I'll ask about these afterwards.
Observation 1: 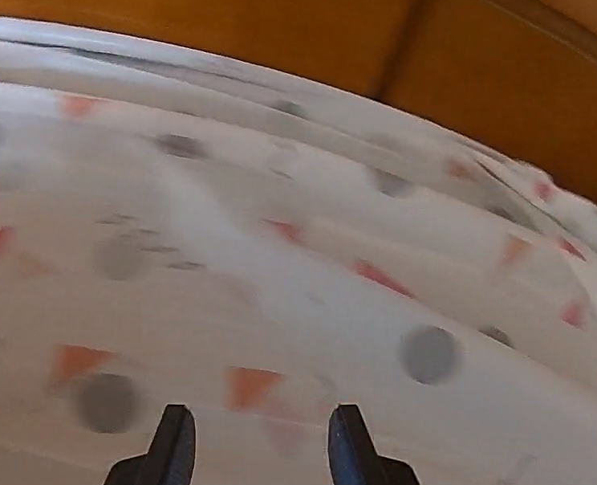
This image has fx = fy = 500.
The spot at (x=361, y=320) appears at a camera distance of twenty-five centimetres.
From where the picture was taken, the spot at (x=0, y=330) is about twenty-one centimetres away.
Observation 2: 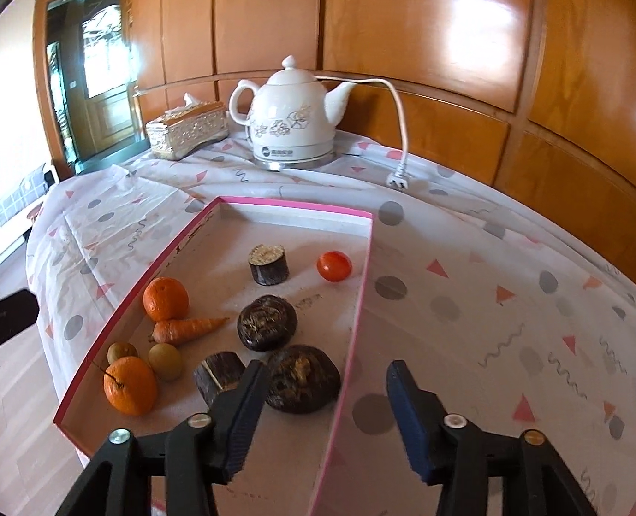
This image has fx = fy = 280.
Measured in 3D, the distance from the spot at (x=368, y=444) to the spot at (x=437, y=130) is forty-six centimetres.
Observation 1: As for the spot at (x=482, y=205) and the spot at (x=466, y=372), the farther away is the spot at (x=482, y=205).
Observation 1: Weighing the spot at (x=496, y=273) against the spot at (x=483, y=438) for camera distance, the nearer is the spot at (x=483, y=438).
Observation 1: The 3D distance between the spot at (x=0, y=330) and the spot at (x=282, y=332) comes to fifteen centimetres.
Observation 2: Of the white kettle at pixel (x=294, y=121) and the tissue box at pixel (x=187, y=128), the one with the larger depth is the tissue box.
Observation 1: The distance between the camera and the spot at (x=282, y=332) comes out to twenty-six centimetres.
